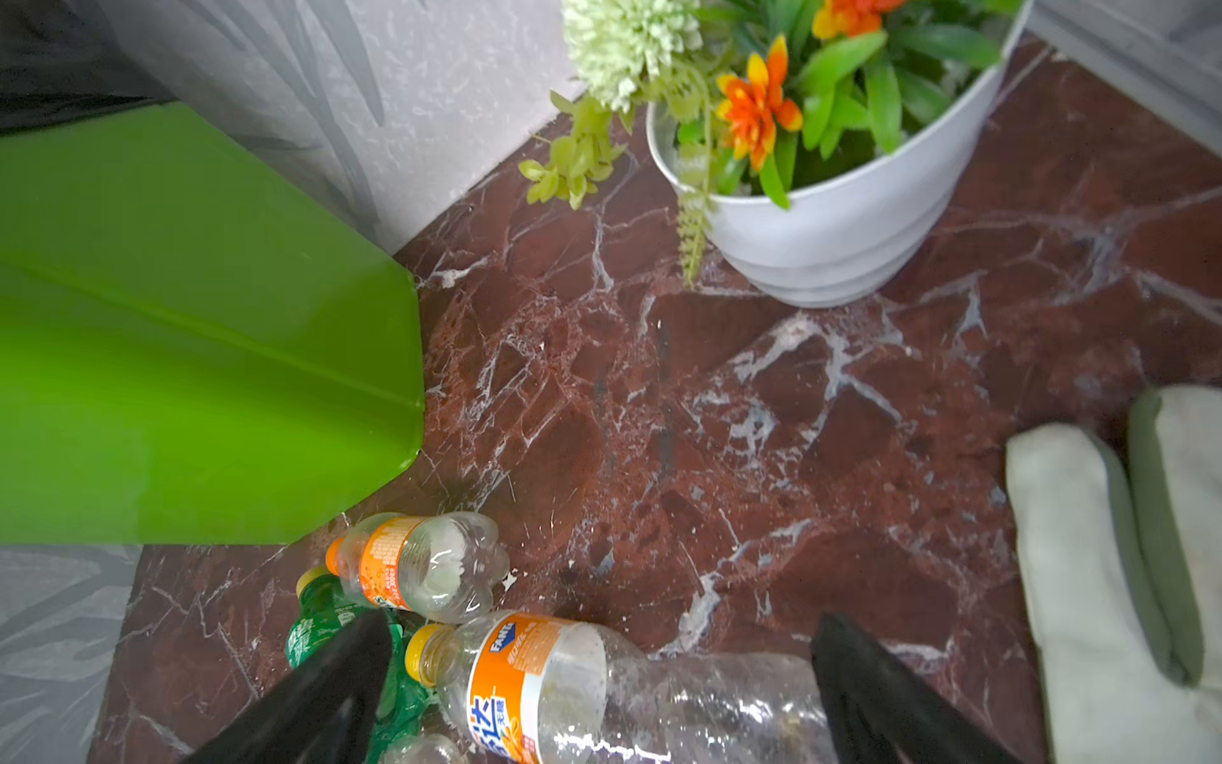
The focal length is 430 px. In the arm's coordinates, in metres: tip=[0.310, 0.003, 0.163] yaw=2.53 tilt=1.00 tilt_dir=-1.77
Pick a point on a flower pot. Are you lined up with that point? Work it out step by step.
Flower pot: at (821, 253)
Where the gripper would land if lowered straight down: (757, 604)
Offset right in the image ≈ 0.063 m
Offset up in the image ≈ 0.125 m
Image right, in the arm's axes = (cos(yaw), sin(yaw)) = (cos(2.53), sin(2.53)) = (-0.819, 0.574)
Image up, in the arm's axes = (-sin(yaw), cos(yaw)) = (-0.574, -0.819)
Move = offset right × image right + offset up × image up = 0.063 × (-0.819, 0.574) + 0.125 × (-0.574, -0.819) = (-0.123, -0.066) m
Target = tip + move = (0.310, 0.003) + (-0.123, -0.066) = (0.187, -0.063) m
Distance to move = √((-0.123)² + (-0.066)²) = 0.140 m
Lined up (within 0.02 m)? 0.140 ≥ 0.02, so no
